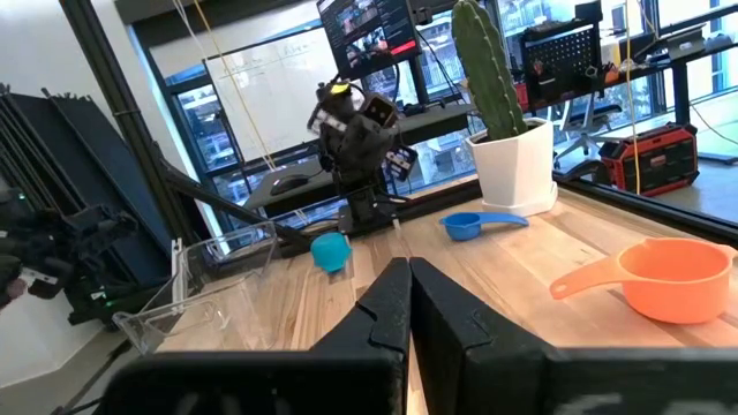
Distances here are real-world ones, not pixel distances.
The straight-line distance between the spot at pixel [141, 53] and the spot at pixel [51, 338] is 2412 millimeters.
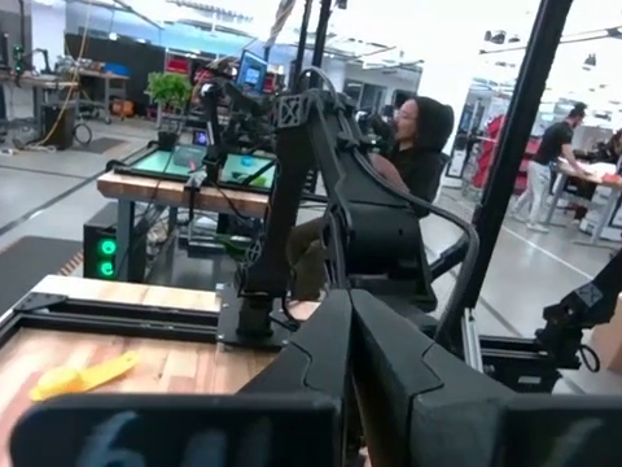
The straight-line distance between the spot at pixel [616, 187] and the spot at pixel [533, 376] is 5358 millimeters.
